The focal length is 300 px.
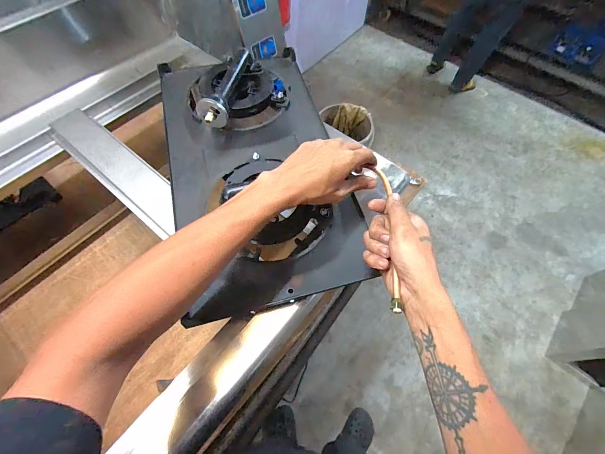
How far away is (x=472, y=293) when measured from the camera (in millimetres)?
1465

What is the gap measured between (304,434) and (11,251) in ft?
3.864

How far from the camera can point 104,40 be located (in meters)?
0.769

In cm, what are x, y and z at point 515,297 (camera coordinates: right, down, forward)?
(103.6, 34.1, 145.2)

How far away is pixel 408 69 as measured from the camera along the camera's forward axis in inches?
86.93

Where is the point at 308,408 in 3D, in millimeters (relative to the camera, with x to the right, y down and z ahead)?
(25, 761, 1252)

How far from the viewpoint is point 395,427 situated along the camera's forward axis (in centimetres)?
117.1

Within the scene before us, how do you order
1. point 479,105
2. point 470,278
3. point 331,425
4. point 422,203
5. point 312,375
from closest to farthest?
point 331,425
point 312,375
point 470,278
point 422,203
point 479,105

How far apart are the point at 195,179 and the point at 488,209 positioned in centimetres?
171.7

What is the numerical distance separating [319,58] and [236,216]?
2228mm

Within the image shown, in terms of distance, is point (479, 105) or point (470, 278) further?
point (479, 105)

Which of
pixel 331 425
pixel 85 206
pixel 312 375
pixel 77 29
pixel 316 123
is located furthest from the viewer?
pixel 312 375

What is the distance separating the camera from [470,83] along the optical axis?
206.1 cm

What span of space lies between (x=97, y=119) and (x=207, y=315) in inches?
19.12

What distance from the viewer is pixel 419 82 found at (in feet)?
7.126

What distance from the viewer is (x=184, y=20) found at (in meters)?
1.125

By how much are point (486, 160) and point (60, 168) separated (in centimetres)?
207.7

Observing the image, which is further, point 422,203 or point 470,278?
point 422,203

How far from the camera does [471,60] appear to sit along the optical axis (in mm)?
1994

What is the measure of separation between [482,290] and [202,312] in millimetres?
1480

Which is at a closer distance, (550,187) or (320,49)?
(550,187)

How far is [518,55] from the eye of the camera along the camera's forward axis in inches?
83.42

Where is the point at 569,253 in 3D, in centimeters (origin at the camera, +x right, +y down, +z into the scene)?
(137.9, 13.5, 154.2)
